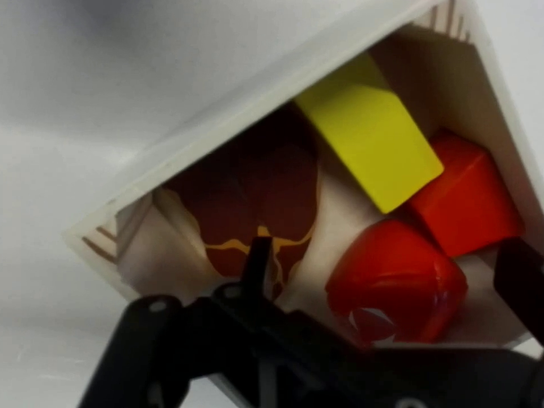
Can you tell how far the red block @ (469, 198) is from the camera? Answer "None" if you can't see it. 15.1 cm
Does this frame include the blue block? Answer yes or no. no
